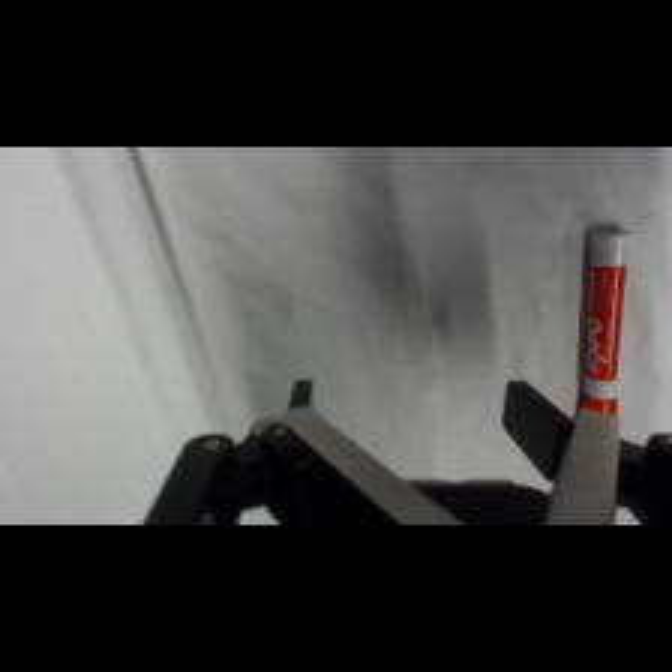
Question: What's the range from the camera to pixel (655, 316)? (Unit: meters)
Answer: 0.211 m

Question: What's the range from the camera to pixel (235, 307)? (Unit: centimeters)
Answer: 21.8 cm

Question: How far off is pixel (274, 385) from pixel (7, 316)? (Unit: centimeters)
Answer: 16.8 cm

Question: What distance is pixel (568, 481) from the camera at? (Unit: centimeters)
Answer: 8.2 cm

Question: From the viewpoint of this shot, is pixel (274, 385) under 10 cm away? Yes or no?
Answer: No

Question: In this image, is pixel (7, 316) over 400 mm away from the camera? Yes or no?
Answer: No

